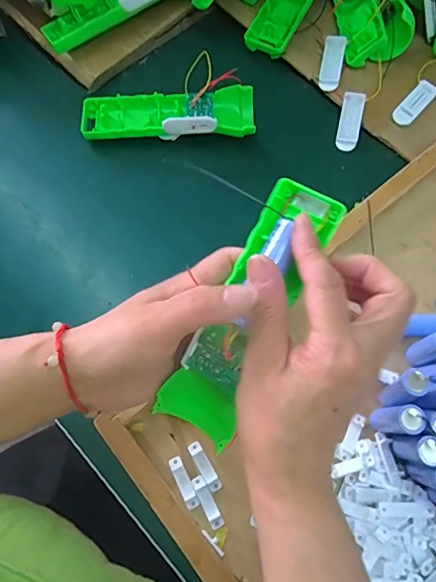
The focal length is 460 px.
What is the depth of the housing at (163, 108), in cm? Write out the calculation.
Opposite edges: (81, 117), (254, 111)
Physical size ~ 16.9 cm
Size in the image = sqrt((254 - 81)**2 + (117 - 111)**2) = 173 px
Depth = focal length * physical size / size in the image = 460 * 16.9 / 173 = 44.9 cm
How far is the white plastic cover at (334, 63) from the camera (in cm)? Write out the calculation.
Opposite edges: (337, 35), (326, 92)
Physical size ~ 5.9 cm
Size in the image = sqrt((337 - 326)**2 + (92 - 35)**2) = 58 px
Depth = focal length * physical size / size in the image = 460 * 5.9 / 58 = 46.8 cm
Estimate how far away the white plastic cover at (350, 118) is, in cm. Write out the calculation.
Opposite edges: (355, 92), (344, 152)
Physical size ~ 6.0 cm
Size in the image = sqrt((355 - 344)**2 + (152 - 92)**2) = 61 px
Depth = focal length * physical size / size in the image = 460 * 6.0 / 61 = 45.2 cm
